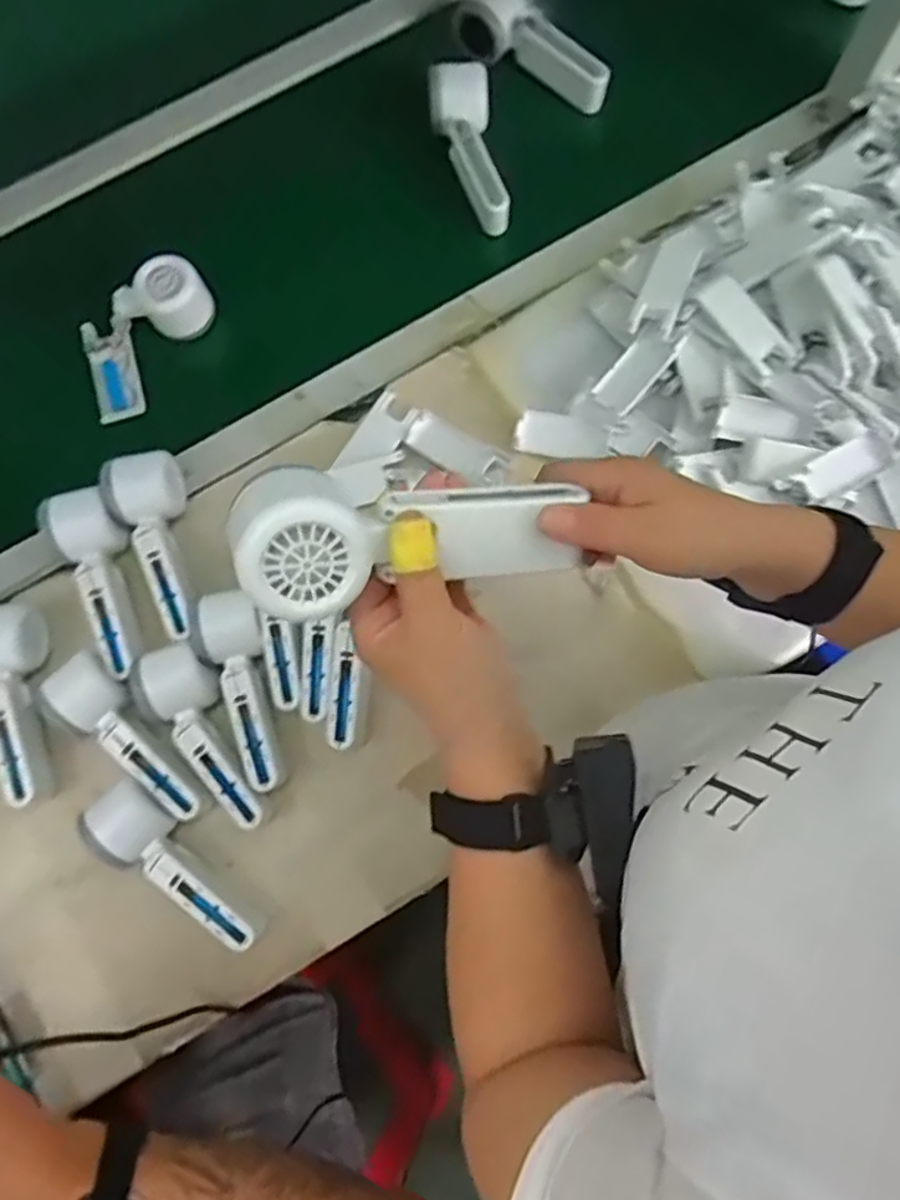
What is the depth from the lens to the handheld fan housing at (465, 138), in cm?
73.2
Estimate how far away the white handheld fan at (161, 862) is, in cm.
61.3
